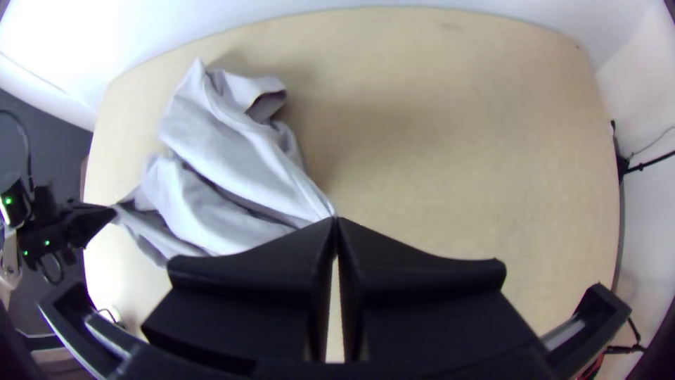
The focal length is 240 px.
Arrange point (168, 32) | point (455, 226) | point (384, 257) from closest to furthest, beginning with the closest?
1. point (384, 257)
2. point (455, 226)
3. point (168, 32)

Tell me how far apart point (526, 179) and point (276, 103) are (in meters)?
0.327

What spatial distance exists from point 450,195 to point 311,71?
0.770 ft

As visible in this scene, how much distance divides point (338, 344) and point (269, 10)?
51.5 centimetres

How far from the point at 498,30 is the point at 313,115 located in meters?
0.318

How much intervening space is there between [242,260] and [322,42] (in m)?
0.333

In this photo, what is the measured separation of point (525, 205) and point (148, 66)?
0.752 meters

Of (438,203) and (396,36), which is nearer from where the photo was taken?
(438,203)

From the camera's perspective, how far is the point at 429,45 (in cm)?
28.7

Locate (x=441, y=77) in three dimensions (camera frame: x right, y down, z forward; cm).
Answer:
(13.5, -10.7, 27.4)

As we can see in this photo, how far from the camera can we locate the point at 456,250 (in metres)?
0.228

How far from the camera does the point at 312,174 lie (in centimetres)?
27.8

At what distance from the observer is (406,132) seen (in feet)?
0.881

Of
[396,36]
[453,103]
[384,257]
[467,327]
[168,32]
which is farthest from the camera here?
[168,32]

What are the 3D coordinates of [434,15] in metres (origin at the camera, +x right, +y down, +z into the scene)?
(0.149, -0.222, 0.298)

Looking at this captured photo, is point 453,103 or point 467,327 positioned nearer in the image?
point 467,327

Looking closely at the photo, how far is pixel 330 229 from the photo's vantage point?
84mm

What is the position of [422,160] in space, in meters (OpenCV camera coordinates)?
(0.095, 0.000, 0.257)

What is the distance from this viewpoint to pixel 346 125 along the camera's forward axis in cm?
28.4

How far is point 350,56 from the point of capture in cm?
30.6

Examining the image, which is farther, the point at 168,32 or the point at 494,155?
the point at 168,32

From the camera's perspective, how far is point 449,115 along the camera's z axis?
0.262m

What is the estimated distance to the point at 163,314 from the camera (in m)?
0.028
